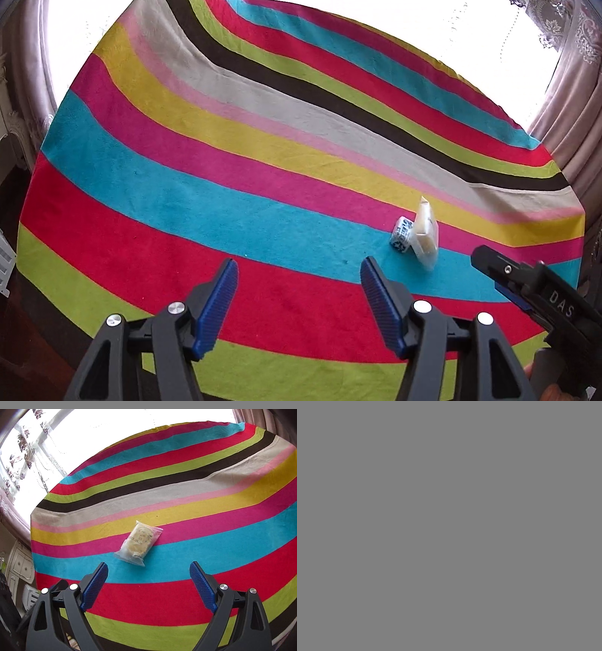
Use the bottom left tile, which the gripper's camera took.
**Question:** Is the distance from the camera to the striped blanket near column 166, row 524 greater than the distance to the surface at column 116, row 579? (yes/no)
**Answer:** Yes.

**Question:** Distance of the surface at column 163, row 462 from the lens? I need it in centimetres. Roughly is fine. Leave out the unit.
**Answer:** 31

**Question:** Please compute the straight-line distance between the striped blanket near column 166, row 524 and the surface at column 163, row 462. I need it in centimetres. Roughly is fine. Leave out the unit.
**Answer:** 23

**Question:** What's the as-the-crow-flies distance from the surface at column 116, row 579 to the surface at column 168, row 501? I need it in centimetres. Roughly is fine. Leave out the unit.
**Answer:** 20

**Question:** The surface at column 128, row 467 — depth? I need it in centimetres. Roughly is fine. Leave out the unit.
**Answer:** 35

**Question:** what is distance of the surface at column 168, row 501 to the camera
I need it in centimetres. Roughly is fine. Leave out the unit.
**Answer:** 25

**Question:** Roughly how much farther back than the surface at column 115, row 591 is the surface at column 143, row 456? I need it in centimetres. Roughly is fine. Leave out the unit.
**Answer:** 17

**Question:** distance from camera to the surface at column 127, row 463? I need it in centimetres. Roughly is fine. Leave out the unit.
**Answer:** 35

